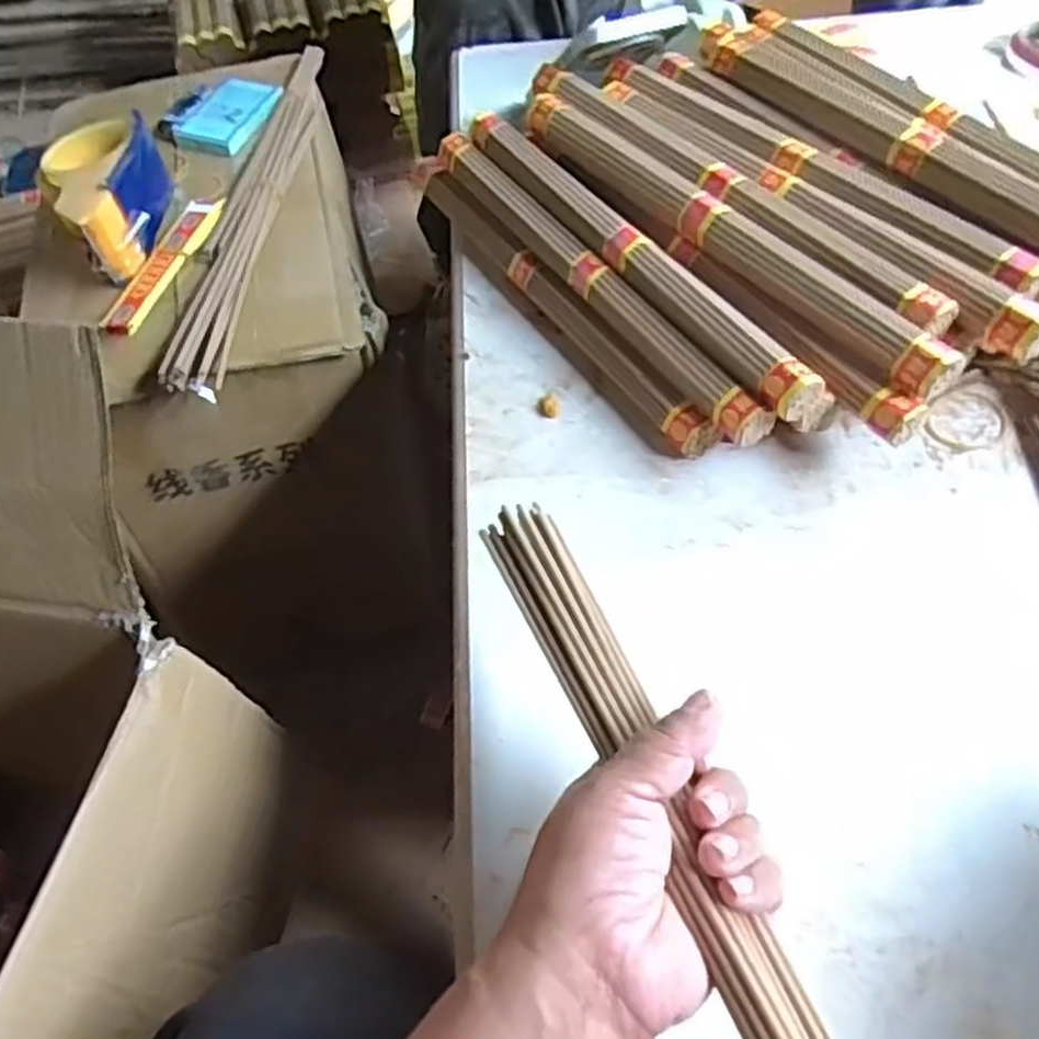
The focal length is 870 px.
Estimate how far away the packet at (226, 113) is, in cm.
77.6
